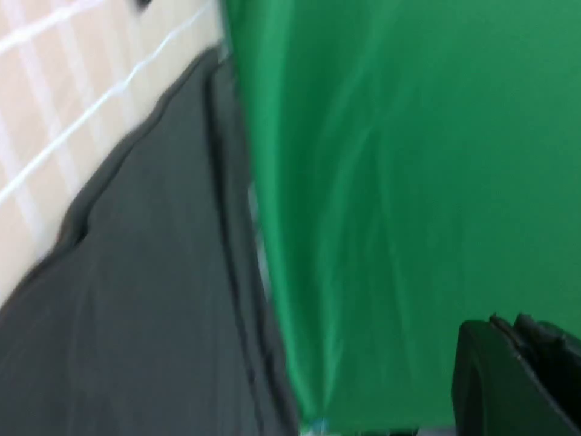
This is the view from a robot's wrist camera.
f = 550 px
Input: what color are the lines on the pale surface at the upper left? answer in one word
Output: white
Input: Give the depth of the shirt near (x=152, y=273) relative to the camera. Give it in mm.
Output: About 299 mm.
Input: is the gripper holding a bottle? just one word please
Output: no
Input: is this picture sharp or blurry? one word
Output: blurry
